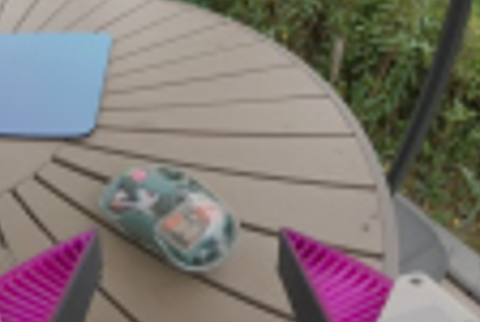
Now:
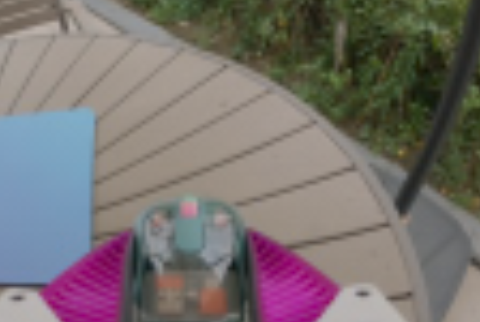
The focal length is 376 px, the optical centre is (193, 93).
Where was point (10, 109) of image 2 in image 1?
[38, 30]
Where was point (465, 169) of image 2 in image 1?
[447, 189]
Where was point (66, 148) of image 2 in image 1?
[85, 55]
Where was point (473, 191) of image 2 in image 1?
[454, 211]
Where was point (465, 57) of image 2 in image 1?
[444, 54]
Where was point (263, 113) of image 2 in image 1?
[254, 53]
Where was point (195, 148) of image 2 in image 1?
[194, 66]
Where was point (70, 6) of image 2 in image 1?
out of view
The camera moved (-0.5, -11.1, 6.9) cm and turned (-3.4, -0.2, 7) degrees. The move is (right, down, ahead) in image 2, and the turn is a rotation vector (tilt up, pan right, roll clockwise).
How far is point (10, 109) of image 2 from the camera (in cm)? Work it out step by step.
Match in image 1: (38, 30)
Lens distortion: too large to triangulate
Depth by eye ≈ 42.4 cm
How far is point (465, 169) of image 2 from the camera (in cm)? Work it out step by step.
Match in image 1: (447, 189)
Lens distortion: too large to triangulate
Depth by eye ≈ 110.1 cm
